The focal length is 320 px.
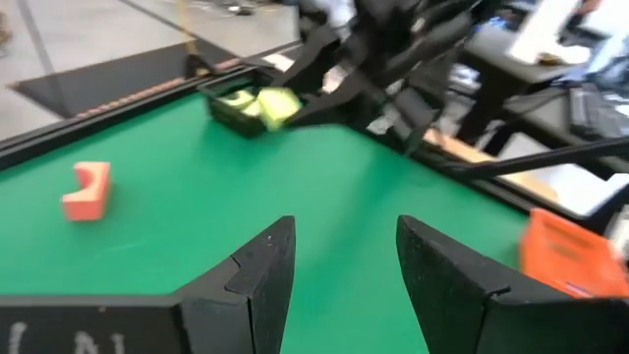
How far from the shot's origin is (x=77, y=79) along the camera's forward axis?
6.267 feet

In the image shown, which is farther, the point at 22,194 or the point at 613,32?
the point at 613,32

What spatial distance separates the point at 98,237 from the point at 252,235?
159 millimetres

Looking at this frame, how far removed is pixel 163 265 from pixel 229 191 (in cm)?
13.0

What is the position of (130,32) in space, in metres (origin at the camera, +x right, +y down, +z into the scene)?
(-1.504, -1.186, 2.539)

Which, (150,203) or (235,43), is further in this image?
(235,43)

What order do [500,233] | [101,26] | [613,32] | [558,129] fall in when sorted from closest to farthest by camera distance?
[500,233] → [558,129] → [101,26] → [613,32]

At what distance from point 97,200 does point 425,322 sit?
356mm

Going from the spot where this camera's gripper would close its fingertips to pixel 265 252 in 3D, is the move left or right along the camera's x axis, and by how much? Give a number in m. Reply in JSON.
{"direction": "left", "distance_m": 0.023}

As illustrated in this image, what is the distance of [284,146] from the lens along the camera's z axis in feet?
1.734

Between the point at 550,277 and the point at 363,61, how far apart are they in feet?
1.132

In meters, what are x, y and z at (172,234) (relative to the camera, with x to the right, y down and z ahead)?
(-0.161, 0.061, 0.354)

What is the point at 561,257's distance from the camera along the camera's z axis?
0.482 m

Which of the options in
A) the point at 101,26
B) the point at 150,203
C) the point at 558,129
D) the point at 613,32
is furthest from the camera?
the point at 613,32

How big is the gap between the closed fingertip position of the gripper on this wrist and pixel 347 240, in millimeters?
312

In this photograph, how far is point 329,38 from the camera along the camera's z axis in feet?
0.942

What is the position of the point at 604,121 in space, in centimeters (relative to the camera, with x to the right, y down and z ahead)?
(73.6, -15.0, 80.4)

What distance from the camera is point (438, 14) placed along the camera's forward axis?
285 millimetres

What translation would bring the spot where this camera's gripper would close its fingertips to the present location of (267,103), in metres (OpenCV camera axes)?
(-0.052, -0.084, 0.161)

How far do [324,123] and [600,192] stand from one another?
2.459ft

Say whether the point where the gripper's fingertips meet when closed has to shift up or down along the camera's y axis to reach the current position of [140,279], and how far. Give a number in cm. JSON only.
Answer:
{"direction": "down", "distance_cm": 7.8}

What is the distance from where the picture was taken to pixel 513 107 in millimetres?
814

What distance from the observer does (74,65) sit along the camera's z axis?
79.07 inches

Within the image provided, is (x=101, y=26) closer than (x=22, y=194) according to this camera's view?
No

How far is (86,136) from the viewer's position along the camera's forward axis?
0.426 m

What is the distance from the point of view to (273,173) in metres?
0.472

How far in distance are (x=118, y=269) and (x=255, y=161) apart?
0.758 ft
